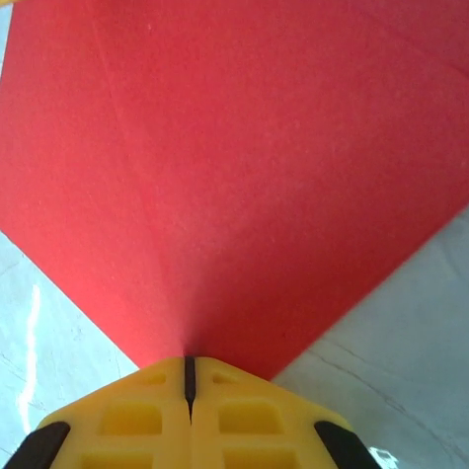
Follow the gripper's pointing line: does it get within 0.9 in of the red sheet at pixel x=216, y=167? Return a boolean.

False

